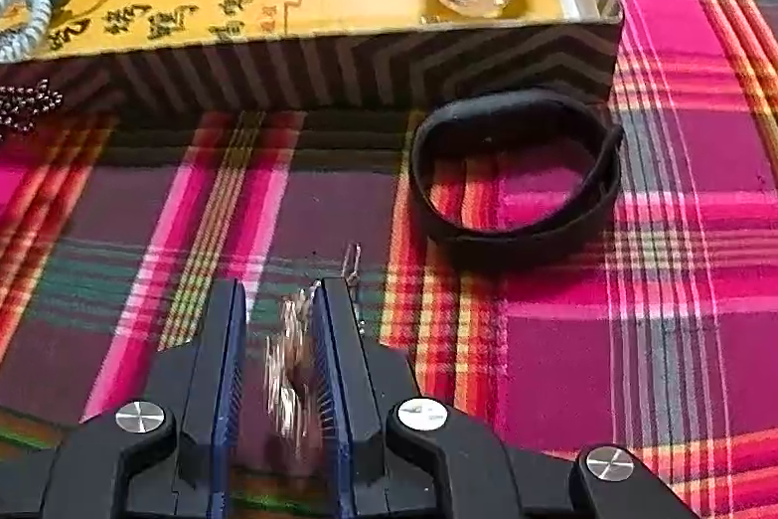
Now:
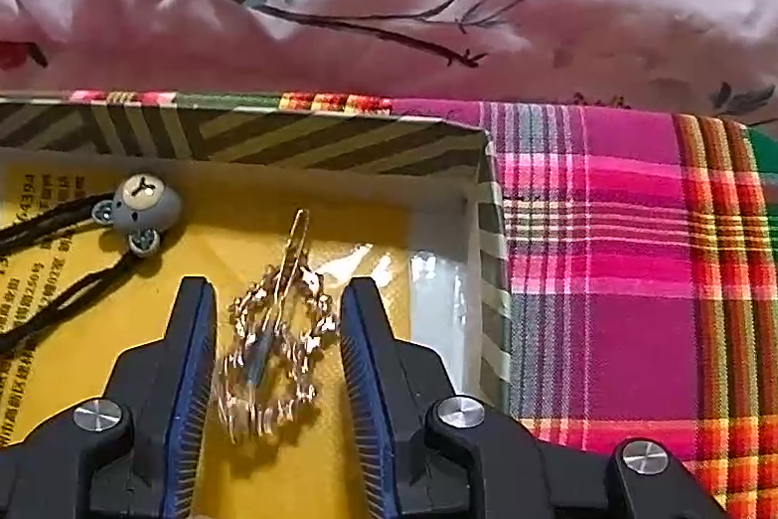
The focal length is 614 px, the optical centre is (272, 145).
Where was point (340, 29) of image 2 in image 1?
out of view
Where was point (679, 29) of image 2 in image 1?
out of view
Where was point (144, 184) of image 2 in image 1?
out of view
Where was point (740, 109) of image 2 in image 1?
out of view
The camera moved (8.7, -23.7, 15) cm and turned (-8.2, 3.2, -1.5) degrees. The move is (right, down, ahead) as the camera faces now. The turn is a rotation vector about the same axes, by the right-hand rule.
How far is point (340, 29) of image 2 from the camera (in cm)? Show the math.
Same point in image 1: out of view, so can't triangulate
Depth ≈ 33.0 cm
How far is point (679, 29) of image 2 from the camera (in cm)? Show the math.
Same point in image 1: out of view, so can't triangulate
Depth ≈ 27.6 cm
